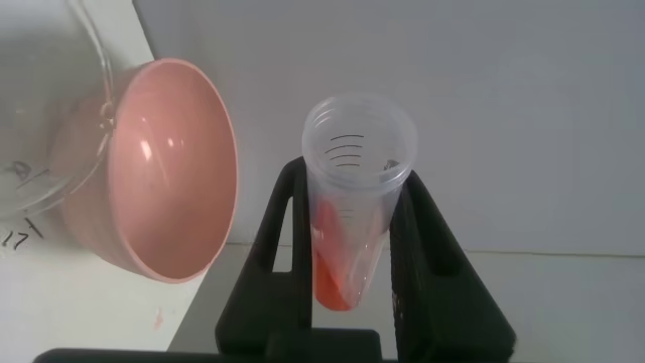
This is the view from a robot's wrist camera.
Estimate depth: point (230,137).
Looks like 28.0 cm.
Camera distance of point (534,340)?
Somewhere near 34.5 cm.
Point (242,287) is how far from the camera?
Roughly 7.6 cm from the viewpoint.
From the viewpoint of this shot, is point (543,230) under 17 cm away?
No
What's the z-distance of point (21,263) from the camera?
It's roughly 18.5 cm from the lens.
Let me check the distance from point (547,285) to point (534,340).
Roughly 6.8 cm in a straight line.
